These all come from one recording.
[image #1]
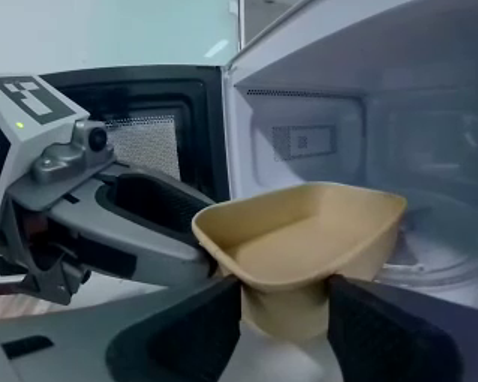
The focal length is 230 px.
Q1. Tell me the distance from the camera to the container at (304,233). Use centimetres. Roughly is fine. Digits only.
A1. 16

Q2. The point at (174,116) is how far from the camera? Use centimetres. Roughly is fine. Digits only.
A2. 28

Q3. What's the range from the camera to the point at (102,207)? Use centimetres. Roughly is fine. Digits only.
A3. 13

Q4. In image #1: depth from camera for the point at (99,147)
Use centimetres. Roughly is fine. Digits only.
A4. 17

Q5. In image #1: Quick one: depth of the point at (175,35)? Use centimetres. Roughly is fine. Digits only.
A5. 119

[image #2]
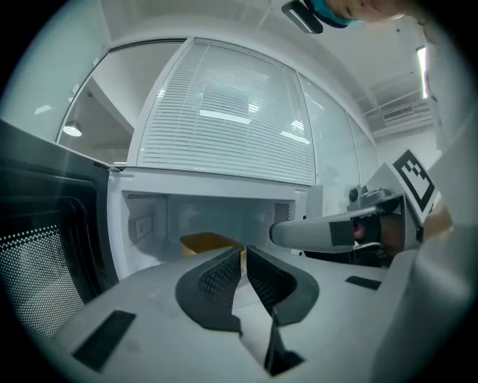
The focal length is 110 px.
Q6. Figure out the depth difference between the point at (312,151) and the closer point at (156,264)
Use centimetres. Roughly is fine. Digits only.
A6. 56

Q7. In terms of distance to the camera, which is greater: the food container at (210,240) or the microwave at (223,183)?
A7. food container

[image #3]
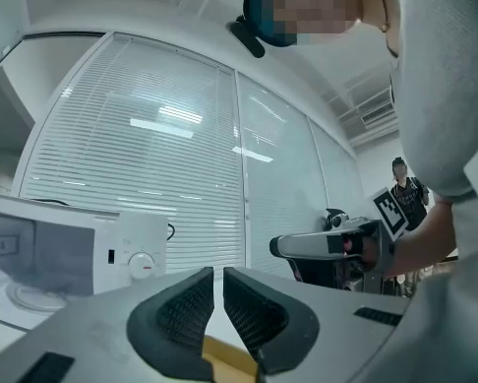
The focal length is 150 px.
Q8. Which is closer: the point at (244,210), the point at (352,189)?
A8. point at (244,210)

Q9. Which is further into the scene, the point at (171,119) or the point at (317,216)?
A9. point at (317,216)

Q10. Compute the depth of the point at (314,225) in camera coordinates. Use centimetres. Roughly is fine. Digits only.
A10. 120

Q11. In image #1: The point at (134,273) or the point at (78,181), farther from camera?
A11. point at (78,181)

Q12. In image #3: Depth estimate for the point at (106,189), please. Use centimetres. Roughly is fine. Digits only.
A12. 46

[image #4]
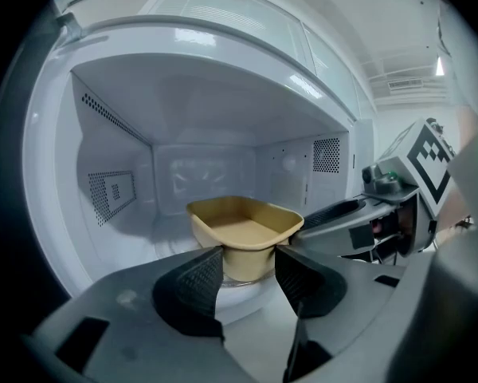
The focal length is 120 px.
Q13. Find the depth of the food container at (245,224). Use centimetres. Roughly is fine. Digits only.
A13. 16

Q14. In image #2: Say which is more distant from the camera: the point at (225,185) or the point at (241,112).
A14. point at (241,112)

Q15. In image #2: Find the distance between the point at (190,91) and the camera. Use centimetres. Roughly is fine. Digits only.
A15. 49

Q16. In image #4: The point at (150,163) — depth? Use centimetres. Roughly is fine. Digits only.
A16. 23

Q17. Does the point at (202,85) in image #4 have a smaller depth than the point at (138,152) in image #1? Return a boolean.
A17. true

